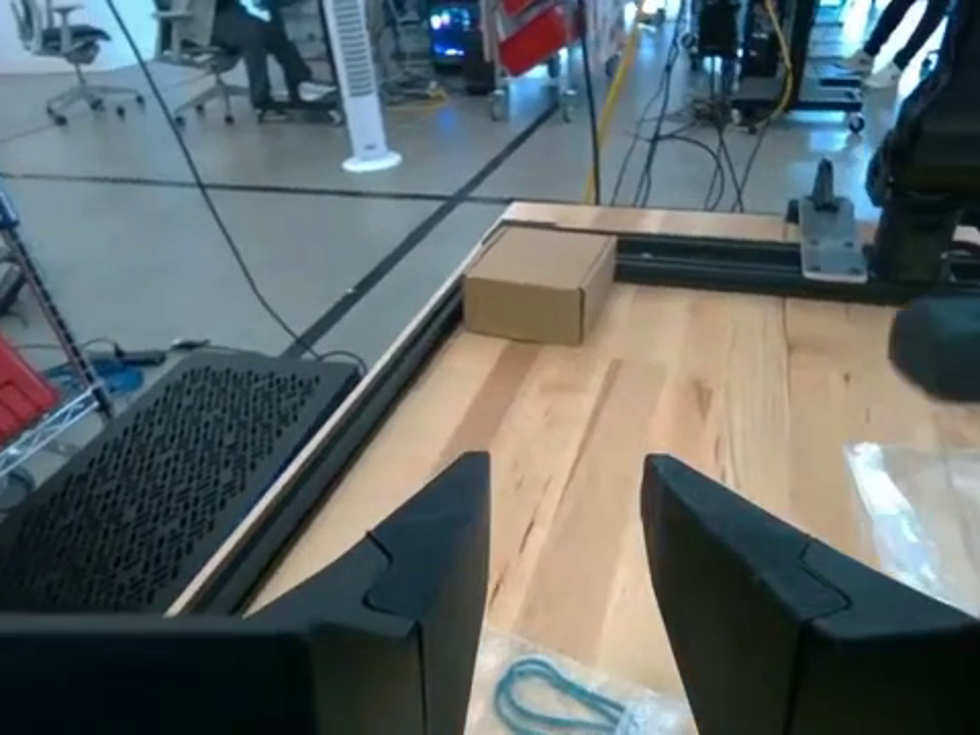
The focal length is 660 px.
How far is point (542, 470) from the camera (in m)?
0.423
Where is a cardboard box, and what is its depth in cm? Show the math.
Location: (537, 282)
Endpoints: (466, 278), (607, 292)
Span in the image = sqrt((607 - 466)^2 + (292 - 278)^2) = 142 px
Actual span: about 11.9 cm
Distance = focal length * actual span / span in the image = 660 * 11.9 / 142 = 55.3 cm
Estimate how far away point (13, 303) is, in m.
2.286
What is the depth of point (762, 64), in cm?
358.4
